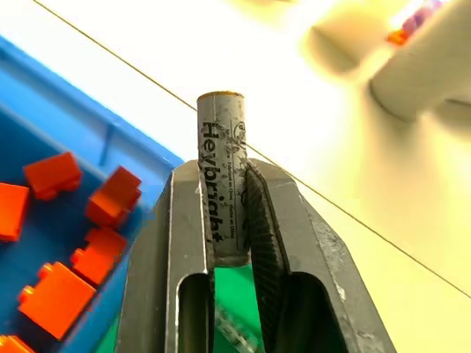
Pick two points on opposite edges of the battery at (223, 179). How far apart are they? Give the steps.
True span ≈ 4.5 cm
Edges: (221, 91), (225, 266)
Span in the image = √((225 − 221)² + (266 − 91)²) = 175 px
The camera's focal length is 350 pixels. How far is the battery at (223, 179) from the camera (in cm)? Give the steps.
Distance from the camera = focal length × true span ÷ span in the image = 350 × 4.5 ÷ 175 = 9.0 cm
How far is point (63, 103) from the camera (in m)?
0.206
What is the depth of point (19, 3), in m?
0.302
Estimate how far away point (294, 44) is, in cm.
40.4
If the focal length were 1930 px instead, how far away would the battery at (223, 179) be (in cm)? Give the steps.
Distance from the camera = focal length × true span ÷ span in the image = 1930 × 4.5 ÷ 175 = 49.6 cm
